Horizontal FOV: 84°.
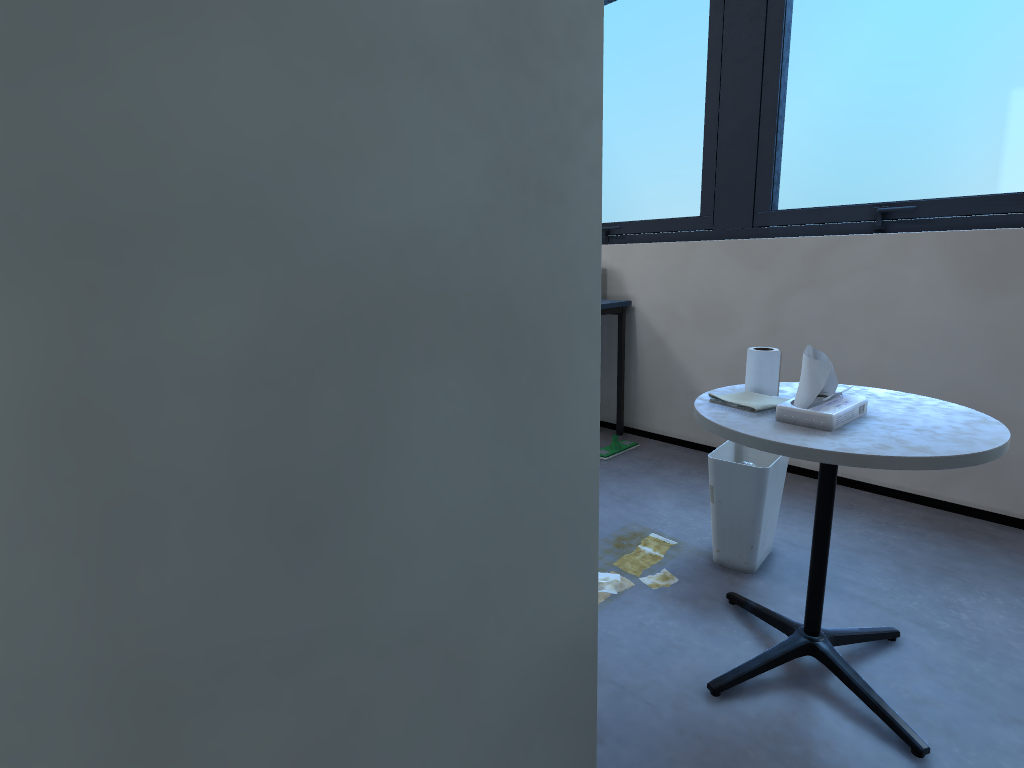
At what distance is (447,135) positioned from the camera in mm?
559

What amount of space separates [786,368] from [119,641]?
2616 mm

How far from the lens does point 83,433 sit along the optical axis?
391mm

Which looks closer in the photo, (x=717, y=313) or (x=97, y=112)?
(x=97, y=112)

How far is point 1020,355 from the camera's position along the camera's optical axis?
77.17 inches

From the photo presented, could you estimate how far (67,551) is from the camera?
394mm

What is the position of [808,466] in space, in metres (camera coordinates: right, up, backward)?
(1.324, -0.368, -2.541)

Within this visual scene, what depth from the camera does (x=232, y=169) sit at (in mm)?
431

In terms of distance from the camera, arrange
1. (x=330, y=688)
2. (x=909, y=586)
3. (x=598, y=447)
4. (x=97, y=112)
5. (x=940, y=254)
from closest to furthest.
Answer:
(x=97, y=112)
(x=330, y=688)
(x=598, y=447)
(x=909, y=586)
(x=940, y=254)

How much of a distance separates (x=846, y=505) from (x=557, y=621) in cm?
193.4

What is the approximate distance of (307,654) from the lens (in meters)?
0.534

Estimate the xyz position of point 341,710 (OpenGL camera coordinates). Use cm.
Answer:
(-17.0, -32.6, -56.9)

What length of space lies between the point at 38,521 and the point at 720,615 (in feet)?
5.277

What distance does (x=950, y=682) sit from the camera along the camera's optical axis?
52.22 inches

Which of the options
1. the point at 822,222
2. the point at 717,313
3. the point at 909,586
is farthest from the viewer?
the point at 717,313

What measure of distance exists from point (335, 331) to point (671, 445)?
107.12 inches

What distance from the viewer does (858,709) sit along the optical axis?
1.255 m

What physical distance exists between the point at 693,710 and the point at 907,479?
1.584 metres

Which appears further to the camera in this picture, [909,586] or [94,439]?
[909,586]

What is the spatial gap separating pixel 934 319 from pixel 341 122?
2372mm

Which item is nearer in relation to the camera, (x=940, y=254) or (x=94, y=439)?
(x=94, y=439)

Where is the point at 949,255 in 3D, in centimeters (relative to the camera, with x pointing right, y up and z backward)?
(158.0, 46.4, -205.5)

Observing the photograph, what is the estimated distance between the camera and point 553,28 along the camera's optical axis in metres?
0.635
